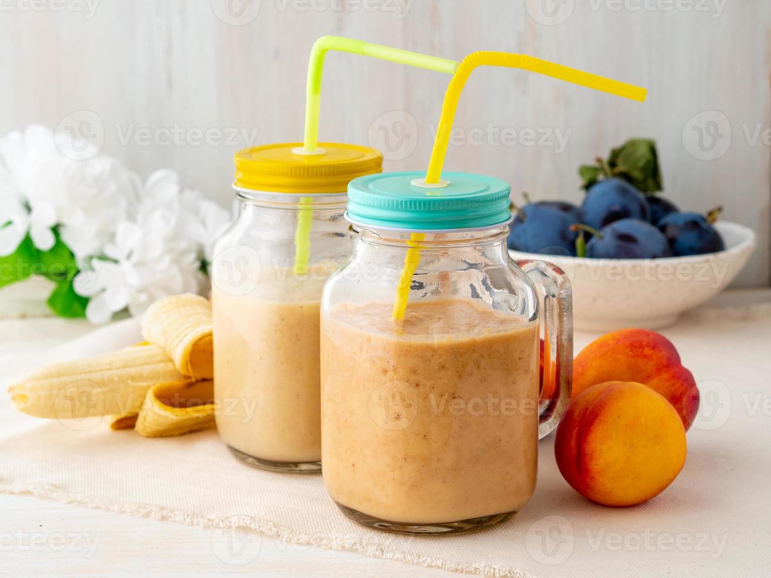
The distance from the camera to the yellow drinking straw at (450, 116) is 20.3 in.
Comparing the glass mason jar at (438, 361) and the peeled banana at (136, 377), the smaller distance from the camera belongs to the glass mason jar.
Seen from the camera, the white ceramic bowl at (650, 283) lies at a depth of 29.6 in.
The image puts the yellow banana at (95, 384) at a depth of 24.6 in.
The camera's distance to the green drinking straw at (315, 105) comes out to 22.8 in.
